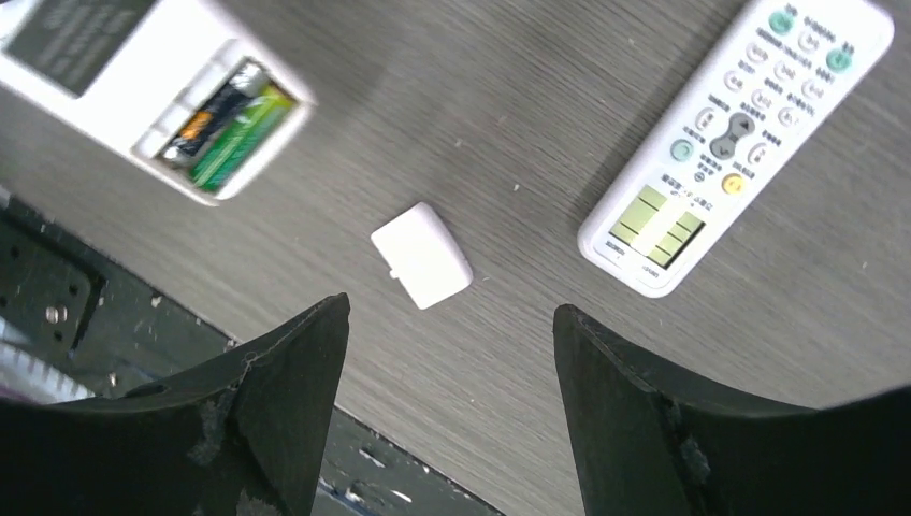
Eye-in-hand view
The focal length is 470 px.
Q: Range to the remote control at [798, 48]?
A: The remote control sits 16.8 cm from the camera.
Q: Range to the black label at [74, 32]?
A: The black label at [74, 32] sits 12.1 cm from the camera.
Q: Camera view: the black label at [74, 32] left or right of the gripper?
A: For alignment with the black label at [74, 32], the direction of travel is left.
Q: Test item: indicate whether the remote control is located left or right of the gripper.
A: The side of the gripper that the remote control is on is the right.
